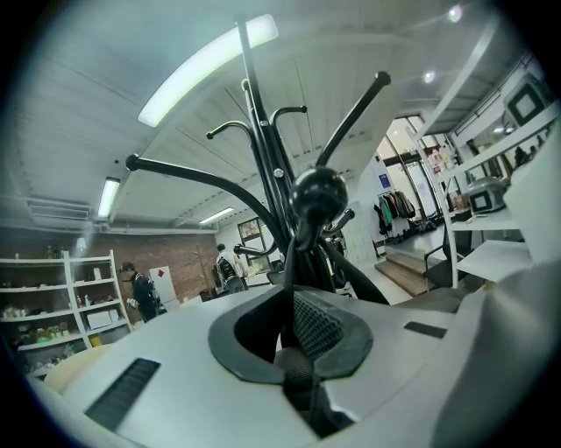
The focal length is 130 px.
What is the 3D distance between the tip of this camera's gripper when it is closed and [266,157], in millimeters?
149

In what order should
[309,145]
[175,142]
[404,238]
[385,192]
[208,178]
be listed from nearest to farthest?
[208,178], [175,142], [309,145], [404,238], [385,192]

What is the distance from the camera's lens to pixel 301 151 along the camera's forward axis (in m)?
2.309

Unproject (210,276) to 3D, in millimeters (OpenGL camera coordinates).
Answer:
(-2410, -1801, -3937)

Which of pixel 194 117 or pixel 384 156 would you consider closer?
pixel 194 117

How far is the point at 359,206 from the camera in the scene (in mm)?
3390

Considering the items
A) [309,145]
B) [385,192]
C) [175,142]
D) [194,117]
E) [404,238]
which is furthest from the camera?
[385,192]

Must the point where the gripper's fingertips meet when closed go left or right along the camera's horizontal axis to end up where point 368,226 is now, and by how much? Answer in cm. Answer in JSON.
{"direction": "right", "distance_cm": 248.9}

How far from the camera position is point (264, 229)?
14.576 feet

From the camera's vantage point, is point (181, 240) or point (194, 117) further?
point (181, 240)

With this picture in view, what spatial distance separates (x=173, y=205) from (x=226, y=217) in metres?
1.925

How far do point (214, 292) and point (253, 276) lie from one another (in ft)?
4.581

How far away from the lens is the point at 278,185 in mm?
152

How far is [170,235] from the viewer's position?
3.127 m

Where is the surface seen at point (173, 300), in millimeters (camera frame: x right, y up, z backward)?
(-2599, -1858, -2324)

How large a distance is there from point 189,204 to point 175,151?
1.759 metres

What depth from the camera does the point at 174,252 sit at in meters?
3.106

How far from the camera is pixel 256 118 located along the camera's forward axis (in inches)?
6.75

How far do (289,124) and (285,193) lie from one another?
1.970m

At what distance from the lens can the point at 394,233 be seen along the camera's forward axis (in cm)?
315.7

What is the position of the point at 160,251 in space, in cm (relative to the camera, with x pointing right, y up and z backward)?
(-323.6, -77.2, -273.3)

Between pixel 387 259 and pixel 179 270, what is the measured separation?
5.594 m

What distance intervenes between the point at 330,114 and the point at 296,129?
1.799 feet

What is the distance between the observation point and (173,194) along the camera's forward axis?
2201 mm

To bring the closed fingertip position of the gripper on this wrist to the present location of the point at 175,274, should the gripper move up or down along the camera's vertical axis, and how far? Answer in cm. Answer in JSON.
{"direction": "down", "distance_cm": 138.2}

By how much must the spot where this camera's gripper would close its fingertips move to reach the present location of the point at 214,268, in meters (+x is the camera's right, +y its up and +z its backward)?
(-2.376, -1.533, -4.037)

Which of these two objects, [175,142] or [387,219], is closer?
[175,142]
